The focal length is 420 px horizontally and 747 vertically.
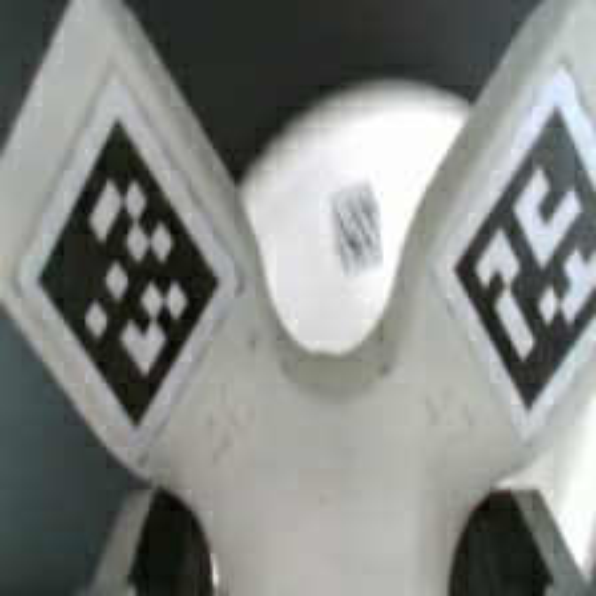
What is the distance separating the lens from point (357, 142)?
0.202 meters

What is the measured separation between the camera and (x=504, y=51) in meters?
0.203

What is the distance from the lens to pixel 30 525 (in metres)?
0.233

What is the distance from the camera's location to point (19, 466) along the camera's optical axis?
0.226 m

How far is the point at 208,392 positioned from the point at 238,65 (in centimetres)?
14.5

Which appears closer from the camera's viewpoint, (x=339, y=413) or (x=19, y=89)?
(x=339, y=413)

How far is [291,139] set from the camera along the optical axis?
0.192 meters

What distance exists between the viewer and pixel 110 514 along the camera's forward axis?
0.234 metres

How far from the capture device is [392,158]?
20.4 centimetres

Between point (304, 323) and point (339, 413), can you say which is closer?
point (339, 413)

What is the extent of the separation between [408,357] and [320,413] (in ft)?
0.050

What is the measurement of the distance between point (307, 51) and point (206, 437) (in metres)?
0.148

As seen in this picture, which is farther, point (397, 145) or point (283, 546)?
point (397, 145)

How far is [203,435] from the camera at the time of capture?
0.071 metres

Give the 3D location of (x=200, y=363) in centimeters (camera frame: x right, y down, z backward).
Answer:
(-1.6, 0.6, -6.7)

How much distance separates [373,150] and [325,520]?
0.145 metres

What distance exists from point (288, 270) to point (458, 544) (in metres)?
0.145

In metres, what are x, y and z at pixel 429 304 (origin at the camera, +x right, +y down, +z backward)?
(0.020, 0.001, -0.065)

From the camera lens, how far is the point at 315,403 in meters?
0.070

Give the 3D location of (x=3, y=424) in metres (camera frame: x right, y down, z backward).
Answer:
(-0.156, 0.039, -0.220)

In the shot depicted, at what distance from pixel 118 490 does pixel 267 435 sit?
0.193 metres
